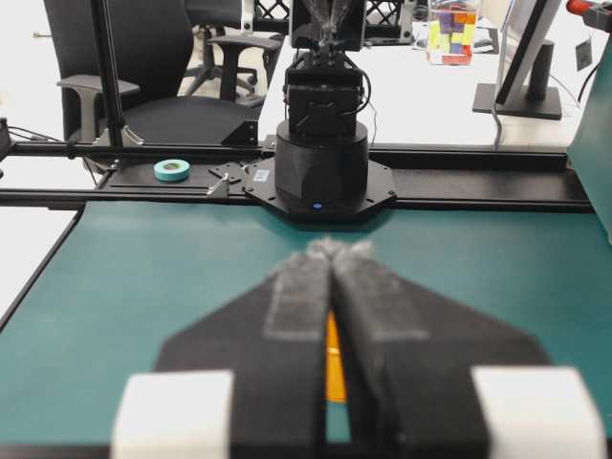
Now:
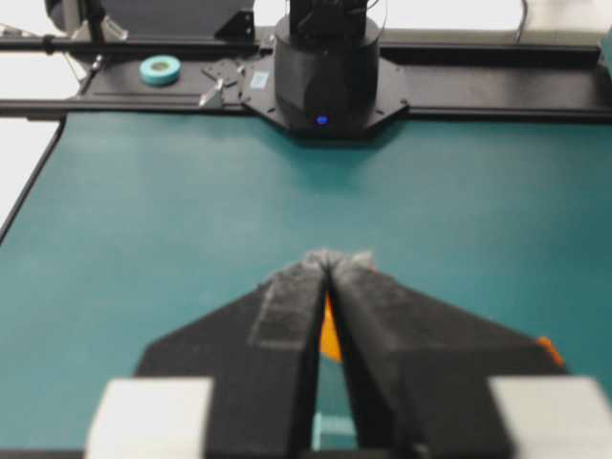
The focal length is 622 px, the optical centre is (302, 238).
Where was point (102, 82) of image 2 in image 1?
[119, 179]
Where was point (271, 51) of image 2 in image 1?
[271, 153]
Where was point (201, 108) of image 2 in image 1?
[208, 197]
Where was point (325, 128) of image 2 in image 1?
[321, 212]
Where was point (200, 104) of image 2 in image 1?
[207, 194]
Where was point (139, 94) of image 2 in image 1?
[152, 186]
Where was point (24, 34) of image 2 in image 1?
[50, 140]
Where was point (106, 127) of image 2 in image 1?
[121, 213]
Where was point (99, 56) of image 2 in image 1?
[117, 159]
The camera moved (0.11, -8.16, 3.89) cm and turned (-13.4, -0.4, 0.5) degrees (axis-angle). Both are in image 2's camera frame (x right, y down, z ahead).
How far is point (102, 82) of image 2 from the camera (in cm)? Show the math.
Match in image 1: (119, 179)
Lens distortion: small
With the camera's turn undone = (119, 179) rotated by (13.4, 0.4, -0.5) degrees = (113, 28)
Parallax in y = 28 - 82 = -54 px
Pixels from centre = 28 - 238 = -210 px
Depth = (focal length * move down - pixels from centre * move ahead) / parallax = (622 * (-8.16) - (-210) * 3.89) / (-54) = (-5075.52 - (-816.9)) / (-54) = -4258.62 / (-54) = 78.9 cm
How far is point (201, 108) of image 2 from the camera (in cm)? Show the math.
Match in image 1: (208, 197)
Lens distortion: small
With the camera's turn undone = (208, 197) rotated by (13.4, 0.4, -0.5) degrees = (207, 47)
Parallax in y = 47 - 108 = -61 px
Pixels from centre = 47 - 238 = -191 px
Depth = (focal length * move down - pixels from centre * move ahead) / parallax = (622 * (-8.16) - (-191) * 3.89) / (-61) = (-5075.52 - (-742.99)) / (-61) = -4332.53 / (-61) = 71.0 cm
